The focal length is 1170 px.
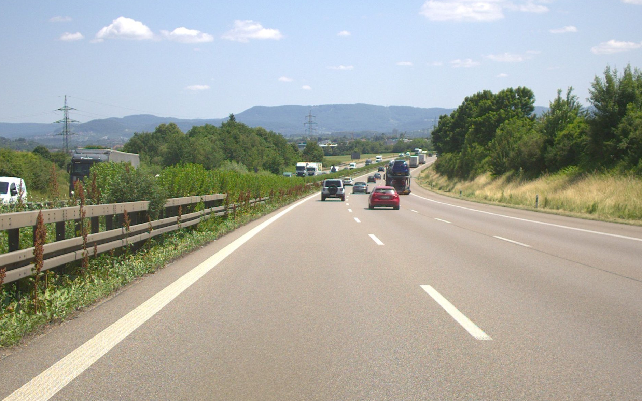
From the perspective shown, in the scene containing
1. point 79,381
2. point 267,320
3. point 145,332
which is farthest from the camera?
point 267,320

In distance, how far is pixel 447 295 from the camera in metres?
16.3

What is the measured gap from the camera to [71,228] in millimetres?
16926

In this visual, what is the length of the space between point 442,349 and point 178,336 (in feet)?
8.77

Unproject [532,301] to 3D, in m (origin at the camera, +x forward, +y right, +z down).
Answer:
(15.58, 2.82, 1.33)

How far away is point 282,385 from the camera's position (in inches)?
358

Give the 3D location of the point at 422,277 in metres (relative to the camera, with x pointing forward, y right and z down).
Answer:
(19.18, 1.67, 1.26)

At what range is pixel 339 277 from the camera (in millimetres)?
19070

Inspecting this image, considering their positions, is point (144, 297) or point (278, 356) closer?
point (278, 356)

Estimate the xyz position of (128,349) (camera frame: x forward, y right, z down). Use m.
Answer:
(10.73, -1.76, 1.35)

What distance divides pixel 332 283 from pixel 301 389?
941cm

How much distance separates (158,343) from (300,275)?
27.2ft

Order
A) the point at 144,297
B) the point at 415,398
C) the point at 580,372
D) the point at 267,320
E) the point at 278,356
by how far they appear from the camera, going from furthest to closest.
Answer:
the point at 144,297 → the point at 267,320 → the point at 278,356 → the point at 580,372 → the point at 415,398

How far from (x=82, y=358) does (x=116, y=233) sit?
32.0 feet

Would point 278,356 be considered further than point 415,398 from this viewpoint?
Yes

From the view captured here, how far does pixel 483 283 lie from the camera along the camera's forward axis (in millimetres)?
18440

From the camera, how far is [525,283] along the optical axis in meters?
18.5

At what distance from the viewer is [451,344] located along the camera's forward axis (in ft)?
37.0

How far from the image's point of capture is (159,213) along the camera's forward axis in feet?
79.8

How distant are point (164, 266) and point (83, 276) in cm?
311

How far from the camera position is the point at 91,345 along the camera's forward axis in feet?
36.1

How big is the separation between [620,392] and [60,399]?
4111 millimetres
